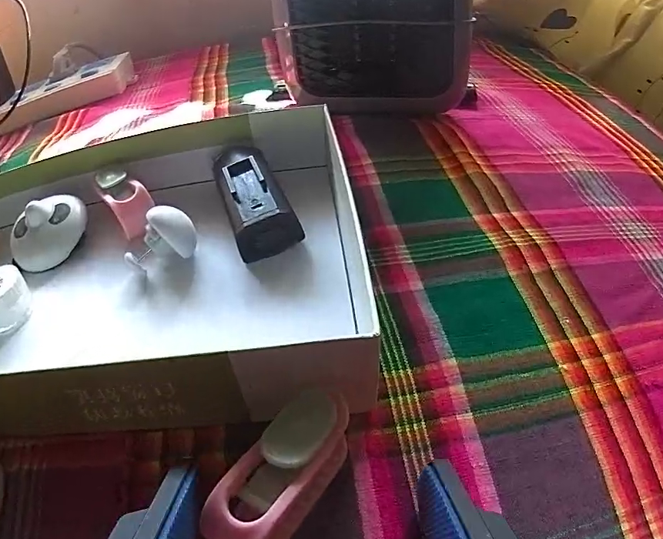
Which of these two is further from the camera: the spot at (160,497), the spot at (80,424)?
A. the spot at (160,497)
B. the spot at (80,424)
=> B
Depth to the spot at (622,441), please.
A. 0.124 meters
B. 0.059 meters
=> A
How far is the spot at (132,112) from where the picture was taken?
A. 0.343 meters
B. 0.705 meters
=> A
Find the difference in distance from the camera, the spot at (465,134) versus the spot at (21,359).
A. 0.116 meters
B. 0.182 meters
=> A
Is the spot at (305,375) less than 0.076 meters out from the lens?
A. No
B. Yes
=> A
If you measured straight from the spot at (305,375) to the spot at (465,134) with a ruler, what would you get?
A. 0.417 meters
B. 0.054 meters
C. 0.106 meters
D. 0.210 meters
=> D
